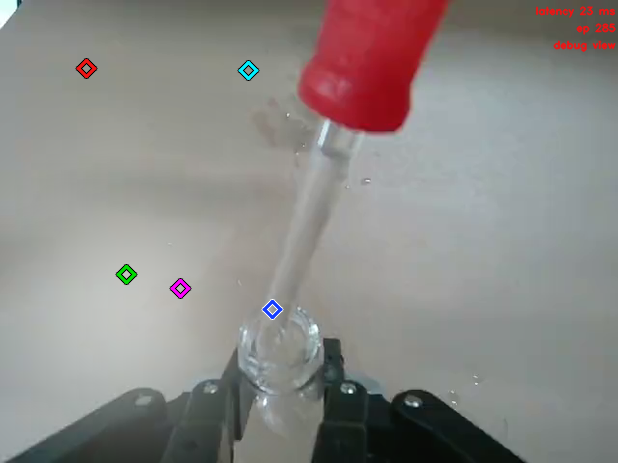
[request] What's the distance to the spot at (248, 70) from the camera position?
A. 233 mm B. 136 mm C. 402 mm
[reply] C. 402 mm
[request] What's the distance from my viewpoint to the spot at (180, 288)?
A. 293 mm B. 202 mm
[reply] A. 293 mm
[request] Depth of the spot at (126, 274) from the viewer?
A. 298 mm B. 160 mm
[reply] A. 298 mm
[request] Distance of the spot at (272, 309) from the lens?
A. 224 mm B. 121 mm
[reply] B. 121 mm
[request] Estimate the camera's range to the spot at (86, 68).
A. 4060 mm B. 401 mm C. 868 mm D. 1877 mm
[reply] B. 401 mm
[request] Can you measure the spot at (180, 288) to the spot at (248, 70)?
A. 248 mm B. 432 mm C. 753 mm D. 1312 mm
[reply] A. 248 mm
